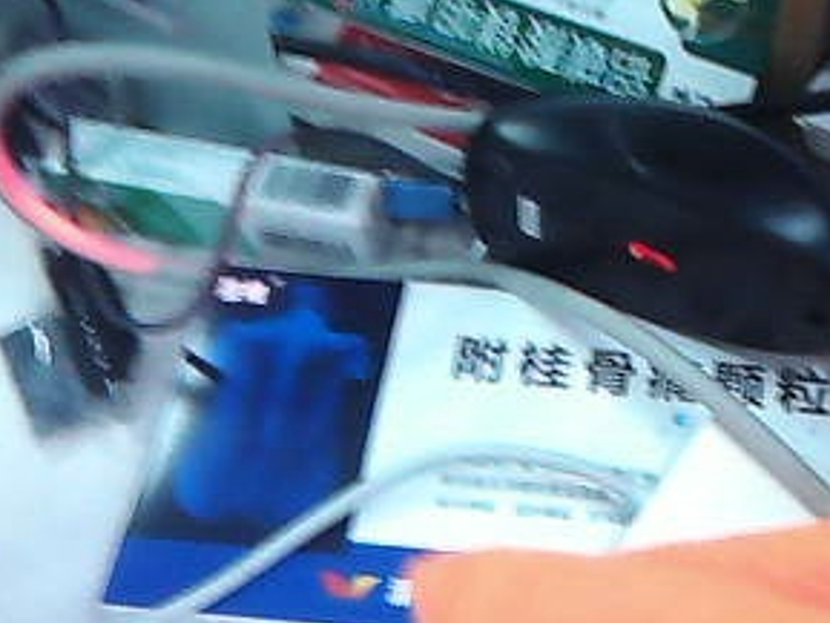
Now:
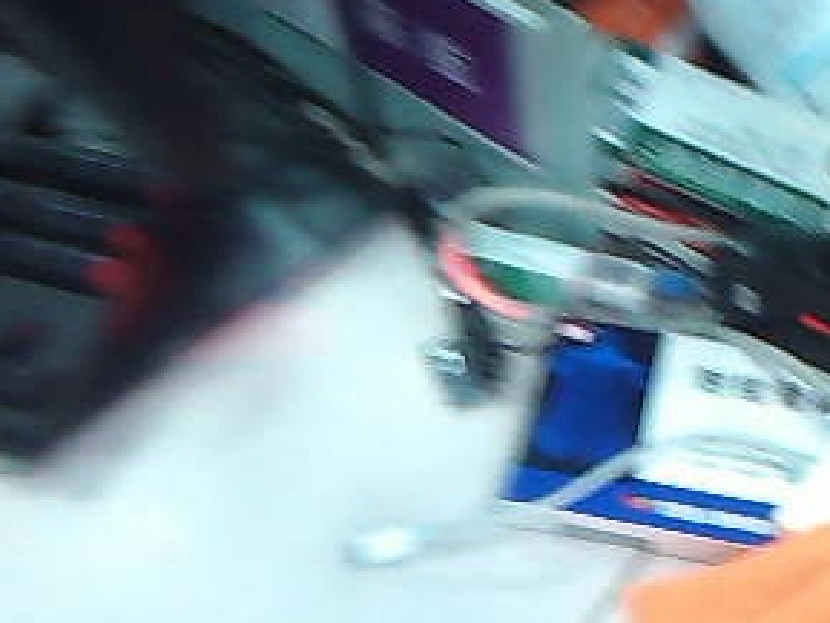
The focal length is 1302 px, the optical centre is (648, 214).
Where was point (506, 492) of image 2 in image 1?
[121, 589]
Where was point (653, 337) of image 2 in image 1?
[390, 290]
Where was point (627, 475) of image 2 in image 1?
[339, 536]
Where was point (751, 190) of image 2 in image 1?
[531, 41]
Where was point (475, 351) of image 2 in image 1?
[89, 336]
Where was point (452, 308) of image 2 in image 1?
[51, 265]
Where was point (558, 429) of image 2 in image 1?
[219, 464]
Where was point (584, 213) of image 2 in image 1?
[248, 89]
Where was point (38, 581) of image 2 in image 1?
out of view
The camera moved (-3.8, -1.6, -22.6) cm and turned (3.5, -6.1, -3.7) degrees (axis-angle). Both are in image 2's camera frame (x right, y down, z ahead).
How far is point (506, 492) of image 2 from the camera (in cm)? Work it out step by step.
Same point in image 1: (121, 589)
Lens distortion: small
With the camera's turn undone = (121, 589) rotated by (-3.5, 6.1, 3.7) degrees = (243, 631)
Shift in x = 243 - 506 = -263 px
Pixels from centre = 243 - 648 = -405 px
Depth = (focal length * move right - pixels from centre * move ahead) / shift = (1302 * (-3.8) - (-405) * (-22.6)) / (-263) = (-4947.6 - 9153) / (-263) = -14100.6 / (-263) = 53.6 cm
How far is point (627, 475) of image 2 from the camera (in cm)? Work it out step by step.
Same point in image 1: (339, 536)
Lens distortion: small
With the camera's turn undone = (339, 536) rotated by (-3.5, 6.1, 3.7) degrees = (456, 598)
Shift in x = 456 - 627 = -171 px
Pixels from centre = 456 - 648 = -192 px
Depth = (focal length * move right - pixels from centre * move ahead) / shift = (1302 * (-3.8) - (-192) * (-22.6)) / (-171) = (-4947.6 - 4339.2) / (-171) = -9286.8 / (-171) = 54.3 cm
